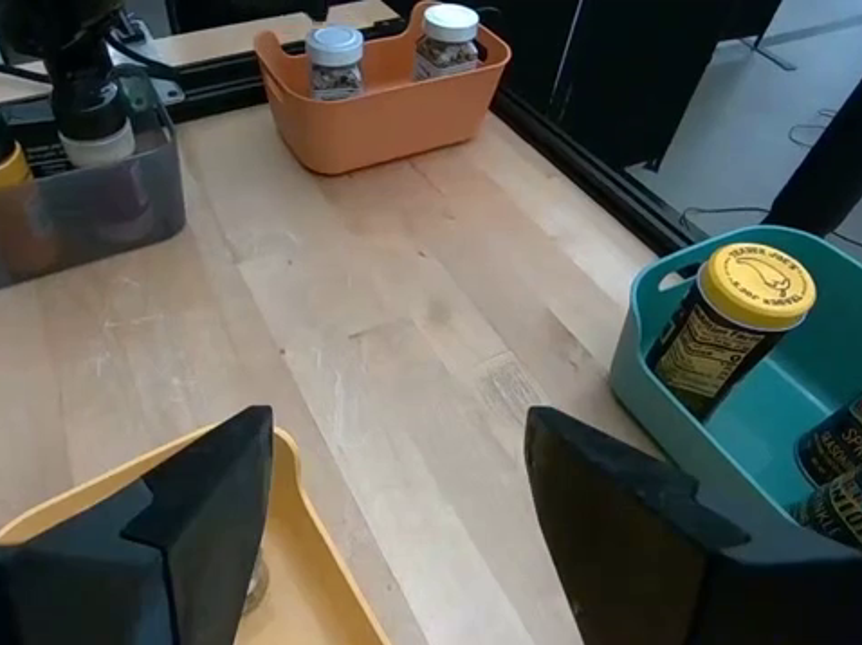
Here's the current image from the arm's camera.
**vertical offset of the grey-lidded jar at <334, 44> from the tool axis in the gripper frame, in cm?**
Up 10.2 centimeters

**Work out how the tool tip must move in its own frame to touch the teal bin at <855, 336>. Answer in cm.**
Right 28.9 centimeters / down 6.9 centimeters / forward 22.3 centimeters

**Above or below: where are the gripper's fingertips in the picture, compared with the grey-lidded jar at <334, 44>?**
Below

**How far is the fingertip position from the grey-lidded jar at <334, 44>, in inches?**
16.2 inches

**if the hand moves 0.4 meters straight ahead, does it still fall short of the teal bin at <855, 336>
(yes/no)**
No

